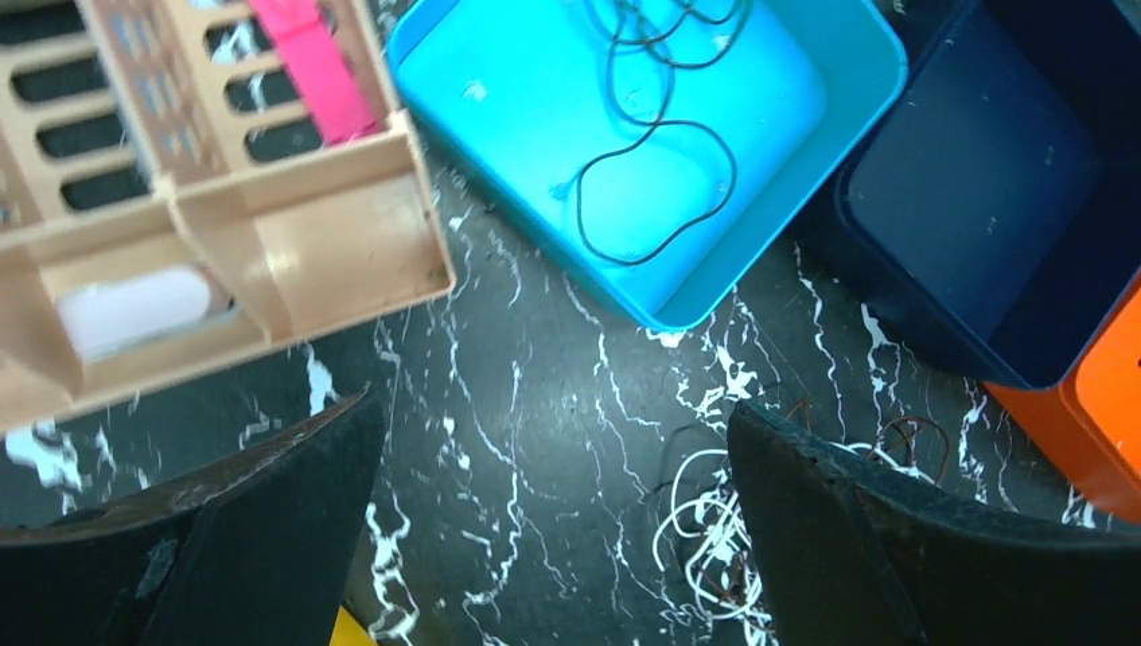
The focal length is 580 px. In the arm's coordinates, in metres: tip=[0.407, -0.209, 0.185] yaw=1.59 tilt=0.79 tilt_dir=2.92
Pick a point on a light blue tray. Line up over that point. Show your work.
Light blue tray: pixel (497, 61)
Where the gripper would land: (482, 328)
Offset right in the image ~ 0.008 m
Offset up in the image ~ 0.135 m
Image right, in the arm's axes = (cos(yaw), sin(yaw)) = (cos(1.59), sin(1.59)) = (-0.019, 1.000)
Image up, in the arm's axes = (-sin(yaw), cos(yaw)) = (-1.000, -0.019)
Move = offset right * image right + offset up * image up = 0.008 * (-0.019, 1.000) + 0.135 * (-1.000, -0.019) = (-0.135, 0.005) m
New position = tip + move = (0.407, -0.209) + (-0.135, 0.005) = (0.272, -0.204) m
Distance to move = sqrt((-0.135)**2 + 0.005**2) = 0.135 m
Lined up to begin with (within 0.02 m)? 0.135 >= 0.02, so no
